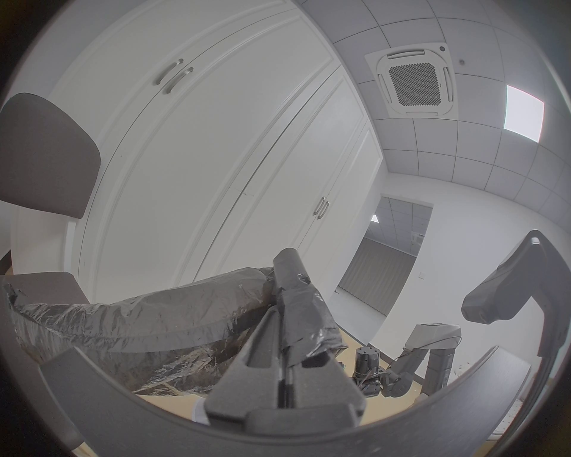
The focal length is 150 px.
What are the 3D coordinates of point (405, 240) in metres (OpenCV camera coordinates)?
(4.028, 0.381, 4.337)

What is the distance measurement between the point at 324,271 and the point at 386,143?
2.351m

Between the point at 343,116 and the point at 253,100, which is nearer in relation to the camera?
the point at 253,100

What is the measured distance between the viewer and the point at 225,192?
0.479 meters

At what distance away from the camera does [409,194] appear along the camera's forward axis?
6.929ft

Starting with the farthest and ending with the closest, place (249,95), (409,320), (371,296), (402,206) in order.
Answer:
(371,296) > (402,206) > (409,320) > (249,95)

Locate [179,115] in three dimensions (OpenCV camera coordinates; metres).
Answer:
(-0.296, -0.320, 0.318)

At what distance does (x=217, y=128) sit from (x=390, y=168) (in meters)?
3.078

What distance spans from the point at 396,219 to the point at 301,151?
4396 mm

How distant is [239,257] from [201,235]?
176 mm

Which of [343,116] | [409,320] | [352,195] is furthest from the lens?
[409,320]

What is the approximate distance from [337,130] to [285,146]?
0.355 meters

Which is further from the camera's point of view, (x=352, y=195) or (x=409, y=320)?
(x=409, y=320)

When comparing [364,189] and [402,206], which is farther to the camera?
[402,206]

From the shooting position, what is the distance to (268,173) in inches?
21.65

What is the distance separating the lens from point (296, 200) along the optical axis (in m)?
0.668

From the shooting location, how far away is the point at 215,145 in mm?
411

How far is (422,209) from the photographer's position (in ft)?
8.748

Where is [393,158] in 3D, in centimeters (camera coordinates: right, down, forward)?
(187.4, -120.5, 216.1)

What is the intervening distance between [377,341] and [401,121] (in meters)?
3.022

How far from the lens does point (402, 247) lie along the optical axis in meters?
4.907

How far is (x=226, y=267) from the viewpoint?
56.4cm

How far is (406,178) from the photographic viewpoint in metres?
2.222
